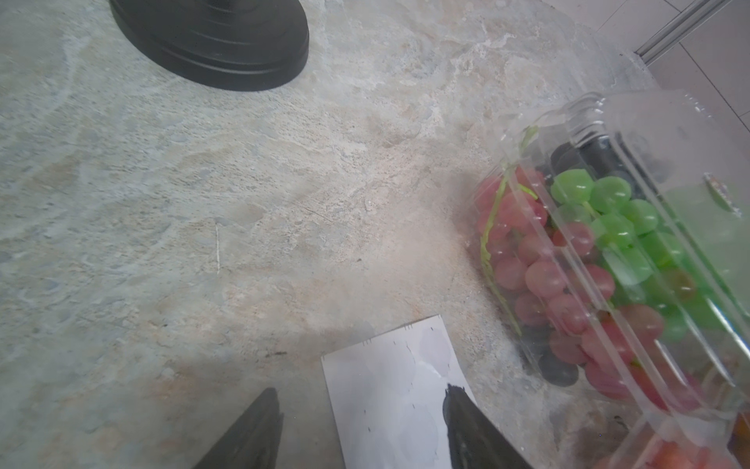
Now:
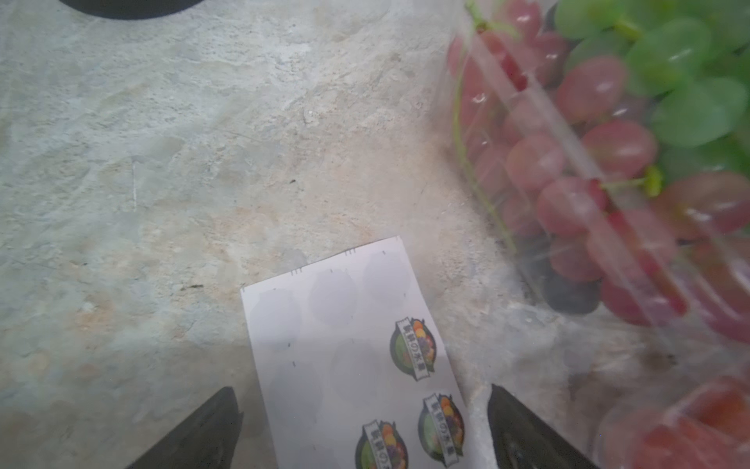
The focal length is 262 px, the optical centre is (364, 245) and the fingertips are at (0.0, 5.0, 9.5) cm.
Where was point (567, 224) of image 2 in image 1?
[574, 326]
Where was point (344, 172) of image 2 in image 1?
[397, 256]
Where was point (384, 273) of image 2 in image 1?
[433, 346]
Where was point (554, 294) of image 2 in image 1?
[547, 369]
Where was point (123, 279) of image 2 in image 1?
[207, 343]
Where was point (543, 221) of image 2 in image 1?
[554, 321]
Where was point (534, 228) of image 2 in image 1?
[543, 323]
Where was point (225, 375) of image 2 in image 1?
[310, 443]
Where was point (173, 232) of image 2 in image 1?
[257, 298]
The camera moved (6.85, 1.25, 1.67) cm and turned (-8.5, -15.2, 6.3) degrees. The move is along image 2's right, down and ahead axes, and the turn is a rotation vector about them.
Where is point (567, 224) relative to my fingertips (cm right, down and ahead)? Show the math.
Same point in image 1: (574, 326)
Lens distortion: small
Corrected for the turn = (574, 326) rotated by (8.5, 15.2, -6.3) degrees = (721, 269)
Disparity in x = 721 - 567 = 154 px
Pixels from centre = 721 - 364 = 357 px
Depth = (focal length × move right - pixels from centre × move ahead) / disparity = (262 × 6.85 - 357 × 1.67) / 154 = (1794.7 - 596.19) / 154 = 1198.51 / 154 = 7.8 cm
Right of the camera = (x - centre x) × depth / focal length = (567 - 364) × 7.8 / 262 = 6.0 cm
Down from the camera = (y - centre y) × depth / focal length = (224 - 245) × 7.8 / 262 = -0.6 cm
Offset = (right, down, depth) - fingertips = (6.0, -0.6, 7.8) - (0.0, 5.0, 9.5) = (6.0, -5.6, -1.7) cm
Would the fingertips close on that exact spot? no
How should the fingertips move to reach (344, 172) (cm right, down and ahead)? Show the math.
Same point in image 1: (397, 256)
Lens distortion: small
Corrected for the turn = (397, 256) rotated by (8.5, 15.2, -6.3) degrees = (471, 208)
Disparity in x = 471 - 344 = 127 px
Pixels from centre = 471 - 364 = 107 px
Depth = (focal length × move right - pixels from centre × move ahead) / disparity = (262 × 6.85 - 107 × 1.67) / 127 = (1794.7 - 178.69) / 127 = 1616.01 / 127 = 12.7 cm
Right of the camera ≈ -1.0 cm
Down from the camera ≈ -3.3 cm
Offset = (right, down, depth) - fingertips = (-1.0, -3.3, 12.7) - (0.0, 5.0, 9.5) = (-1.0, -8.3, 3.2) cm
Would the fingertips close on that exact spot? no
